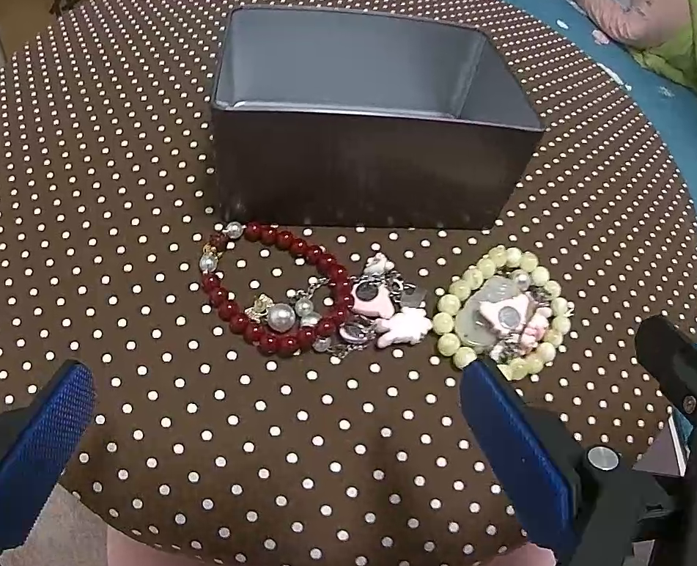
| the spot at pixel (605, 374) depth (from camera) | 20.2 cm |
| depth at the spot at pixel (84, 129) | 23.3 cm |
| viewer distance to the spot at pixel (661, 290) | 23.8 cm |
